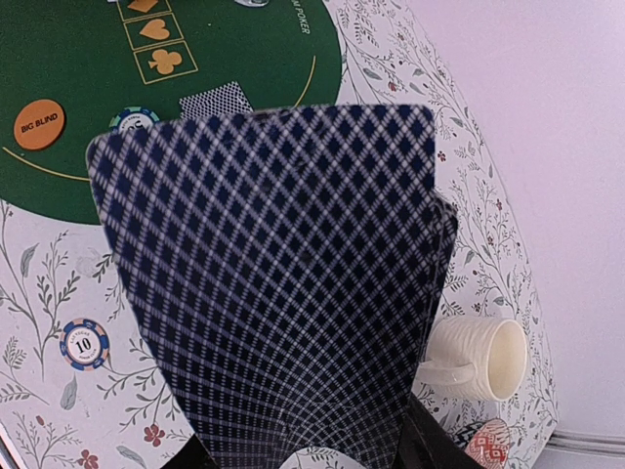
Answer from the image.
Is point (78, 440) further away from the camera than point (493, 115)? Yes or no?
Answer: no
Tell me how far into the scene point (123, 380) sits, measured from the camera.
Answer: 8.2 inches
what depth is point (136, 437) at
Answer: 7.8 inches
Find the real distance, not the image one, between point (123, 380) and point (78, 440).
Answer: 2.7 inches
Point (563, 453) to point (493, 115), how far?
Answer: 27.6 inches
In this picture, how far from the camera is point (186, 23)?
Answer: 11.3 inches
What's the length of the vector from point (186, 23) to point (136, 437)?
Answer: 15.3 inches
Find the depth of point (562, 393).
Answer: 19.0 inches
